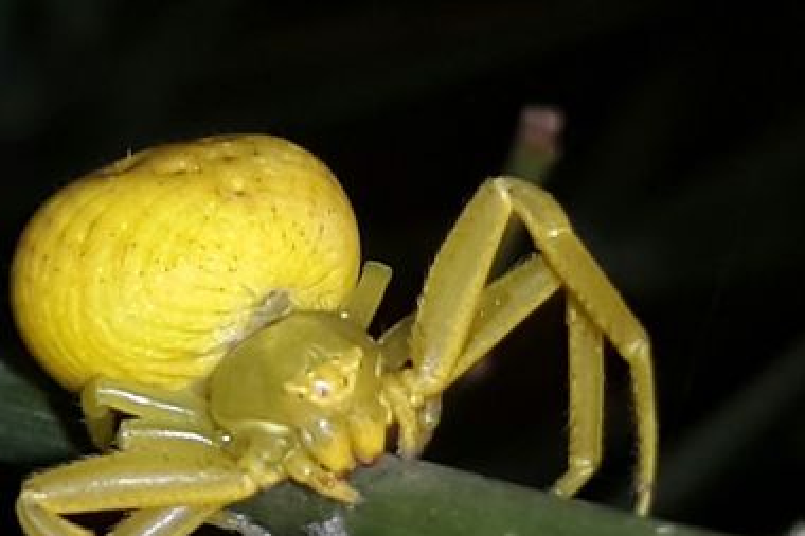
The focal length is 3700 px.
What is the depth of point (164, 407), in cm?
7.6
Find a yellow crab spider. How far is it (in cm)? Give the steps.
Position in the image: (265, 378)
Edges: (18, 505), (570, 231)
Size in pixels = √((570 − 18)² + (505 − 231)²) = 616 px
True size ≈ 1.2 cm
Distance = focal length × true size ÷ size in pixels = 3700 × 1.2 ÷ 616 = 7.2 cm
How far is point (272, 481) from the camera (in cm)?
7.1
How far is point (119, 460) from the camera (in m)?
0.07
